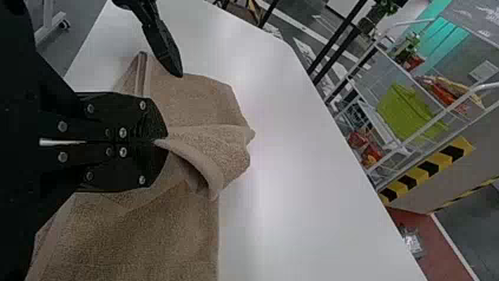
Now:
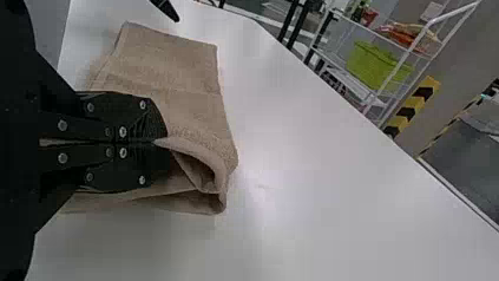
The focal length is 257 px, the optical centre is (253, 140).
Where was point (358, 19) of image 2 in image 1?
[401, 61]
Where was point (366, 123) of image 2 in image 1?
[371, 197]
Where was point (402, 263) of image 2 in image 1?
out of view
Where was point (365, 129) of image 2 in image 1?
[367, 205]
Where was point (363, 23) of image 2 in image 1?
[406, 66]
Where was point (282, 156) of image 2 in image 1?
[260, 234]
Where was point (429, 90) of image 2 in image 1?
[460, 151]
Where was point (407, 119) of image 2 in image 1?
[428, 175]
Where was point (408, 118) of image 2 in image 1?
[429, 174]
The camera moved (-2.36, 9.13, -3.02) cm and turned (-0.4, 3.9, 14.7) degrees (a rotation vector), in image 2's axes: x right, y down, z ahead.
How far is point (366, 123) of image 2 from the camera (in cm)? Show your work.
In image 1: (371, 197)
Lens distortion: small
Corrected for the turn = (371, 197) rotated by (0.4, -3.9, -14.7) degrees = (360, 165)
Parallax in y = 165 − 123 = 42 px
Pixels from centre = 165 − 140 = 25 px
Depth = (focal length × move down − pixels from centre × move ahead) ÷ parallax = (257 × 9.13 − 25 × (-3.02)) ÷ 42 = (2346.41 − (-75.5)) ÷ 42 = 2421.91 ÷ 42 = 57.7 cm
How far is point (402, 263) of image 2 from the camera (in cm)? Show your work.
In image 1: out of view, so can't triangulate
Depth by eye ≈ 27.9 cm
